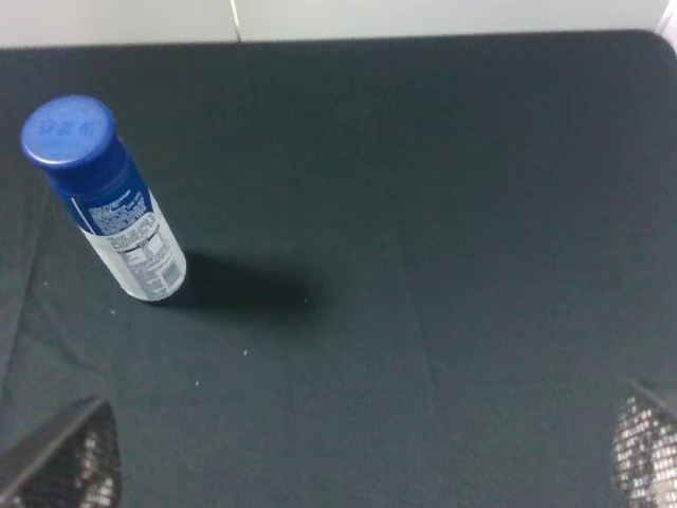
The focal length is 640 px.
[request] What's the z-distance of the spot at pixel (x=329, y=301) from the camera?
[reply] It's 49.4 cm away.
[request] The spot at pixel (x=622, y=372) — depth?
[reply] That's 46.9 cm.
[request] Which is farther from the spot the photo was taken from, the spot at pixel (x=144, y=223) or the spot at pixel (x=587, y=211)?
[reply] I'd go with the spot at pixel (x=587, y=211).
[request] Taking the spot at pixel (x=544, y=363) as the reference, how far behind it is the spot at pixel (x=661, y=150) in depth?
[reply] Estimated 9.1 cm.
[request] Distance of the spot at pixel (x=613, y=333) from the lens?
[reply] Close to 48.2 cm.
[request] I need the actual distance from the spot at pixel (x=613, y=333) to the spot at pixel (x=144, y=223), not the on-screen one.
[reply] About 34.4 cm, straight-line.
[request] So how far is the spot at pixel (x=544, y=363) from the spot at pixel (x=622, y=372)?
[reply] Estimated: 5.5 cm.
